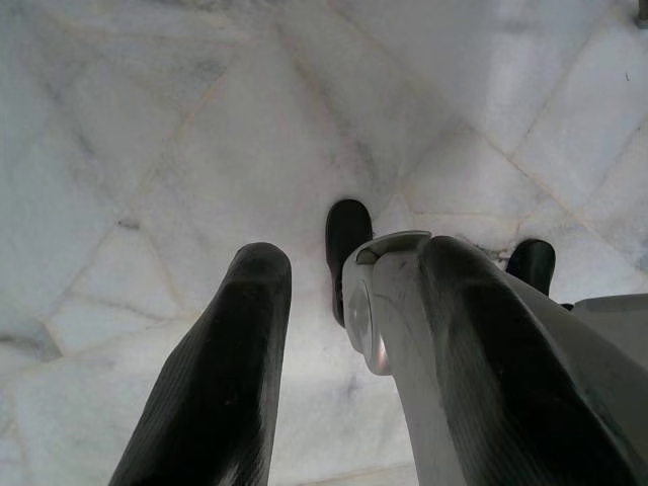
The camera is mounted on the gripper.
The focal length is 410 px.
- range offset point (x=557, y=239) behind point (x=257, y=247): 0.548 meters
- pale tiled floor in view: yes
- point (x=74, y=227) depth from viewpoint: 0.602 meters
